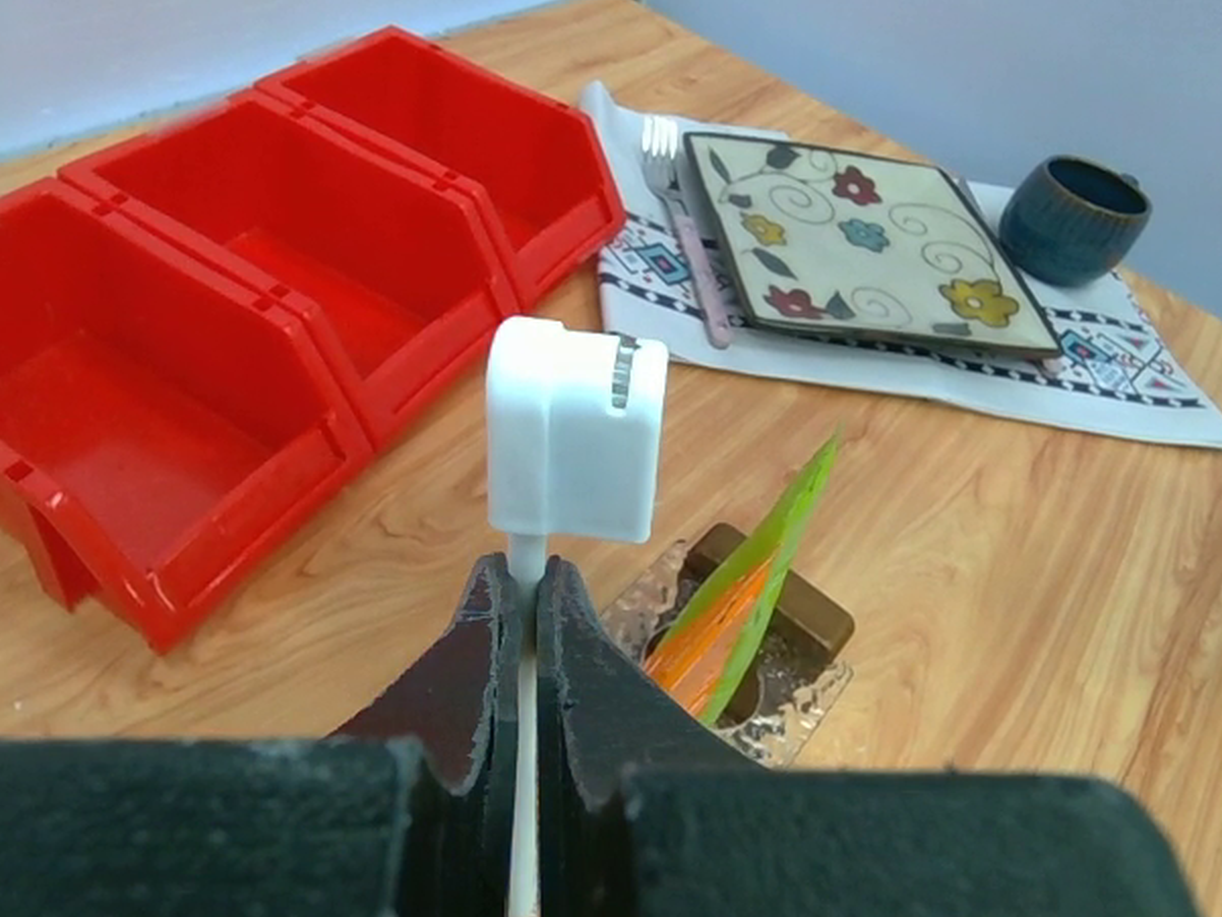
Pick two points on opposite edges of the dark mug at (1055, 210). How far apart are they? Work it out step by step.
True span ≈ 8.3 cm
Opposite edges: (1017, 187), (1125, 252)
Span in pixels = sqrt((1125 - 1017)^2 + (252 - 187)^2) = 126 px
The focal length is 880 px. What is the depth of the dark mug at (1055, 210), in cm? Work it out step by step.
Depth = focal length * true span / span in pixels = 880 * 8.3 / 126 = 58.0 cm
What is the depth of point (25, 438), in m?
0.377
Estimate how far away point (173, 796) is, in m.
0.033
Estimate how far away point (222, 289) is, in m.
0.348
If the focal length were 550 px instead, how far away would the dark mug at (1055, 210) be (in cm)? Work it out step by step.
Depth = focal length * true span / span in pixels = 550 * 8.3 / 126 = 36.2 cm
